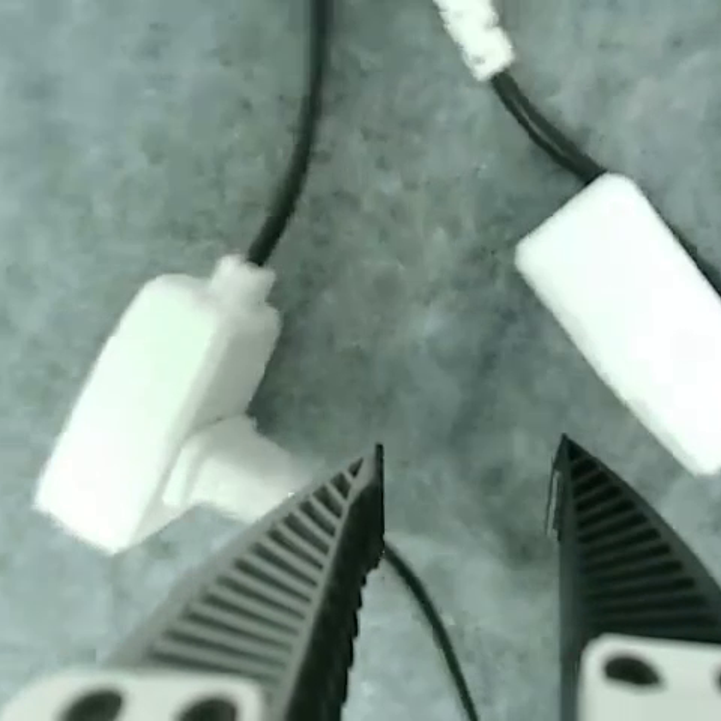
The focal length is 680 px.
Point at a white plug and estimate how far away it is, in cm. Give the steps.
Location: (604, 263)
Edge pixels: (605, 383), (718, 298)
Apparent size = sqrt((718 - 605)**2 + (383 - 298)**2) = 141 px
True size ~ 2.3 cm
Distance = focal length * true size / apparent size = 680 * 2.3 / 141 = 11.1 cm
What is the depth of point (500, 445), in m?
0.144
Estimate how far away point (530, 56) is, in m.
0.133
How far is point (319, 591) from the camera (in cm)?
9.1
